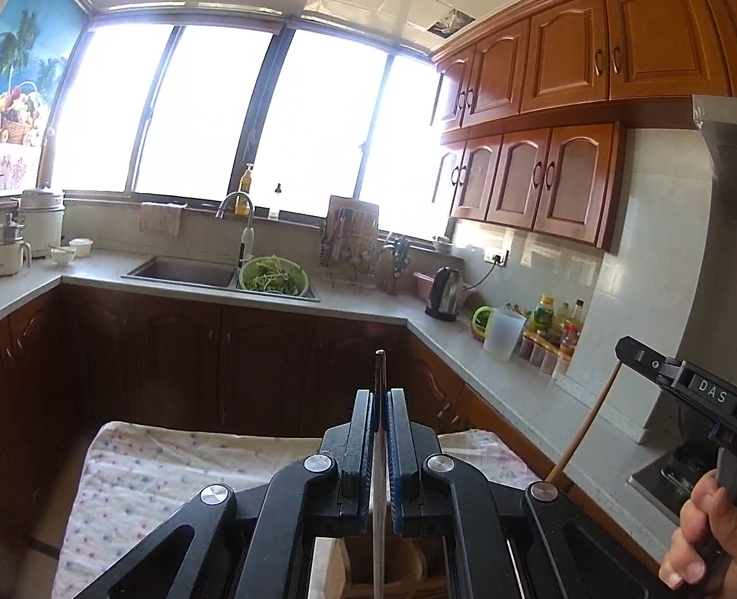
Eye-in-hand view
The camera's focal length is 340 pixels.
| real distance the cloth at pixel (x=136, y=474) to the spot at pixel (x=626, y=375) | 3.7 feet. |
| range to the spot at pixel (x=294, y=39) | 5.0 feet. |
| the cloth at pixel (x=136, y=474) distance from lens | 1.2 feet. |
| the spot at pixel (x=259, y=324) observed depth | 3.9 feet. |
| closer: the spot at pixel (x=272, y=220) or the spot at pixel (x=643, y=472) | The spot at pixel (x=643, y=472). |
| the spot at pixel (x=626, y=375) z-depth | 2.4 feet. |
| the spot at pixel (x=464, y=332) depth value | 4.4 feet. |
